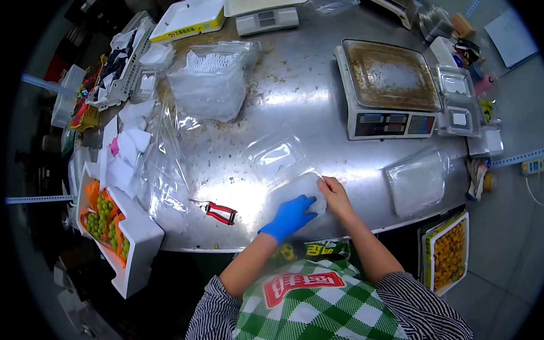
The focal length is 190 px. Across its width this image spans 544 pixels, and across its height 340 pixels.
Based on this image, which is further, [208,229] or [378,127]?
[208,229]

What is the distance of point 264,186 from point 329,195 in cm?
19.4

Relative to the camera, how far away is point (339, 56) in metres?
0.46

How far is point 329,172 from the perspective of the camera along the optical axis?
526mm

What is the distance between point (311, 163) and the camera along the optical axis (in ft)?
1.75

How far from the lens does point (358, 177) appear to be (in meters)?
0.52

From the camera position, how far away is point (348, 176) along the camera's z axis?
0.52 metres

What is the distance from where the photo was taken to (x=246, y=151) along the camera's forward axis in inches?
21.84

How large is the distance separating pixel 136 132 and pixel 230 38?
539 millimetres

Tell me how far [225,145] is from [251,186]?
0.495ft

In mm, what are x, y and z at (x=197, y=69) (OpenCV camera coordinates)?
(-226, -299, 462)

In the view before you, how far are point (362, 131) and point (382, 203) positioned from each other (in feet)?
0.76

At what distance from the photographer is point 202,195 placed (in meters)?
0.57

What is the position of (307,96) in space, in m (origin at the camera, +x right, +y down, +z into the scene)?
(0.109, -0.232, 0.546)

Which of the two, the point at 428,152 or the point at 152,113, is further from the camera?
the point at 152,113

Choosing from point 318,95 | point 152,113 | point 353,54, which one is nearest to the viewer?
point 353,54

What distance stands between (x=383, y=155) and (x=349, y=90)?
9.14 inches

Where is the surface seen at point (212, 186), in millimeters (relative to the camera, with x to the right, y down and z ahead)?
(-192, 51, 567)

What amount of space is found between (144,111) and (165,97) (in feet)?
0.55

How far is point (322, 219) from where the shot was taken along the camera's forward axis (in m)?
0.55

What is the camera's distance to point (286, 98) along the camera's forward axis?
21.80 inches

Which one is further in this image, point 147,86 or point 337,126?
point 147,86

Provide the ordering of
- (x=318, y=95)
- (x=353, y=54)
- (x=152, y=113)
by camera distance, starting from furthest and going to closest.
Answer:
1. (x=152, y=113)
2. (x=318, y=95)
3. (x=353, y=54)
